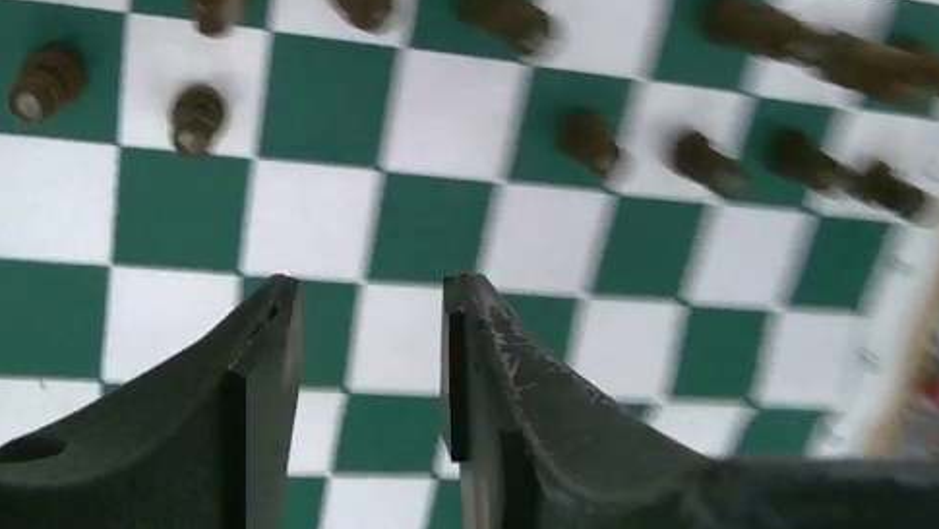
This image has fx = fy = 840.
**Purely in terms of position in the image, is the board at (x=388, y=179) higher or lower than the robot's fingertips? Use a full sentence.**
In the image, the board at (x=388, y=179) appears higher than the robot's fingertips.

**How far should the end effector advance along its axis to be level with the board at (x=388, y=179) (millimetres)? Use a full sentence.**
Counting only the direction the gripper points, the board at (x=388, y=179) is ahead of the jaw tips by 79 mm.

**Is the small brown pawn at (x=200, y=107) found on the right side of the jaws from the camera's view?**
no

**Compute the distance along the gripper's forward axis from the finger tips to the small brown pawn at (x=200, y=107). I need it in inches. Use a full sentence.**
Ignoring sideways offset, the small brown pawn at (x=200, y=107) is ahead of the fingertips along the gripper's pointing direction by 3.1 in.

